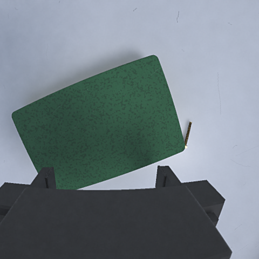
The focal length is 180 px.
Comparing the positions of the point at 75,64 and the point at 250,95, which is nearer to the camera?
the point at 75,64

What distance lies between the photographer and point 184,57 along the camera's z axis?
14.2 centimetres

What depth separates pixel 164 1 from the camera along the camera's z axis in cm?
12.9

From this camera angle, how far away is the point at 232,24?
0.141 meters

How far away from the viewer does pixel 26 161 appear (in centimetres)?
14.3

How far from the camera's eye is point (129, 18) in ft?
0.424

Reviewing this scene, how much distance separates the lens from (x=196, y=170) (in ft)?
0.550

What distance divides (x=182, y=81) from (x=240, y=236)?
0.825 ft

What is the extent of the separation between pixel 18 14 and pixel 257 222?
40.3cm

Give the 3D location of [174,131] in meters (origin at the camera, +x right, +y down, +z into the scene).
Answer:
(0.033, 0.001, 0.128)

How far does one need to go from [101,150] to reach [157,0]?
0.135 meters

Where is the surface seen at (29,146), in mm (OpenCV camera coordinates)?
(-73, 13, 116)

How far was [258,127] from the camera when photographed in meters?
0.169

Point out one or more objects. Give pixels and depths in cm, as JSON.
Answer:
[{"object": "sponge", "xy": [102, 125], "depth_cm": 12.0}, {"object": "bolt", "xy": [188, 134], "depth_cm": 15.4}]

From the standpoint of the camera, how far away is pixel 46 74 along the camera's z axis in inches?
5.13

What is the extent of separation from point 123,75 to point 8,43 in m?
0.107
